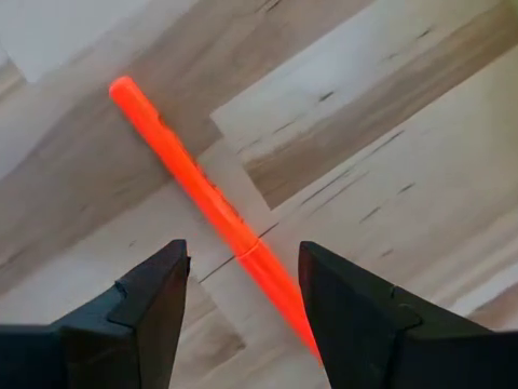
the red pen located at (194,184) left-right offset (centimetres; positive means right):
-1.8
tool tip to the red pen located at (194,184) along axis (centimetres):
1.8
